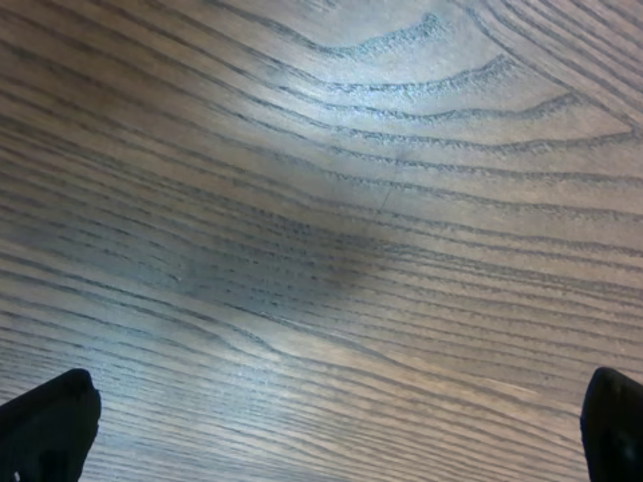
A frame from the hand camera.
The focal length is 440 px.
### What is the distance between the camera and the spot at x=298, y=462? Use centimeters. Just the number.
19.9

### What is the distance between the camera and the spot at x=344, y=99? Use centimeters. Just the number.
14.6

### What is the distance between the camera and the spot at x=126, y=418? Use centimeters. Just the number.
17.5

